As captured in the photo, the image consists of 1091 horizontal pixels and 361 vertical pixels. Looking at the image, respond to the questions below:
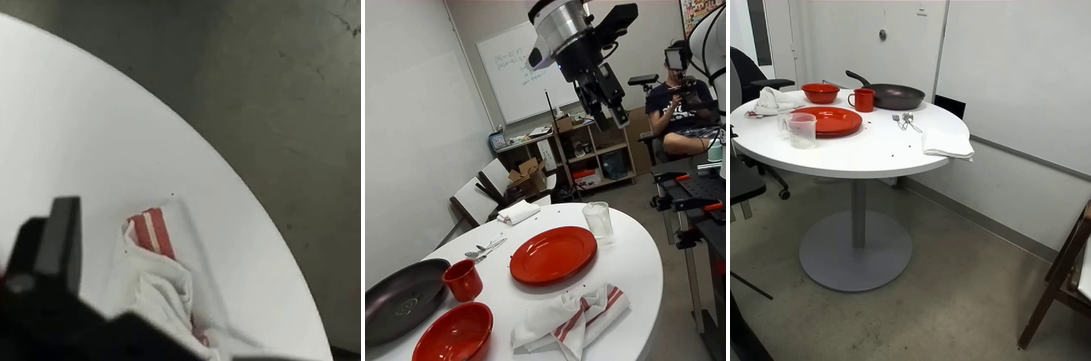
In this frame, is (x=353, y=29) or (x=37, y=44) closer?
(x=37, y=44)

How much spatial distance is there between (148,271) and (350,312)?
3.214 feet

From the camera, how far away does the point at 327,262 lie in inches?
53.95

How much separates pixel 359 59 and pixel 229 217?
2.887 ft

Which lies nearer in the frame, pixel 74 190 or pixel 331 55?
pixel 74 190

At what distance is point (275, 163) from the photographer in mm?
1313

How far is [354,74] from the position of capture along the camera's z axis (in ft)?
4.269

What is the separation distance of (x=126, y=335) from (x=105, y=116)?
406 mm

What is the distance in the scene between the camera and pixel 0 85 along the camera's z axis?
0.471 metres

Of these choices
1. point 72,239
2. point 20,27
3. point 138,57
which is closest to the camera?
point 72,239

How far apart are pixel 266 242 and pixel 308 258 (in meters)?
0.857

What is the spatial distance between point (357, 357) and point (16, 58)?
1175 mm

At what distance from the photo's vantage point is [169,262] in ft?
1.717

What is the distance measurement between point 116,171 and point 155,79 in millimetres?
762

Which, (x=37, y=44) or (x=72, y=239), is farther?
(x=37, y=44)

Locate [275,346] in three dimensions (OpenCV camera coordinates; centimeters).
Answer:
(8.0, 14.2, 55.5)

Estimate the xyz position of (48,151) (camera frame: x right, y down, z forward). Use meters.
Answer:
(-0.105, -0.023, 0.488)

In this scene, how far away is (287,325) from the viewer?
1.816ft

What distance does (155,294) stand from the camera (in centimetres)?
52.2

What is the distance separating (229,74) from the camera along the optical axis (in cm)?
126.0

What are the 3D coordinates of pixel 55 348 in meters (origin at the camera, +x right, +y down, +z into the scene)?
(-0.019, 0.026, 0.098)

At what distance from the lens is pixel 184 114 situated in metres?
1.261

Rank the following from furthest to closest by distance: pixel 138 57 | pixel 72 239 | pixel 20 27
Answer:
pixel 138 57 → pixel 20 27 → pixel 72 239
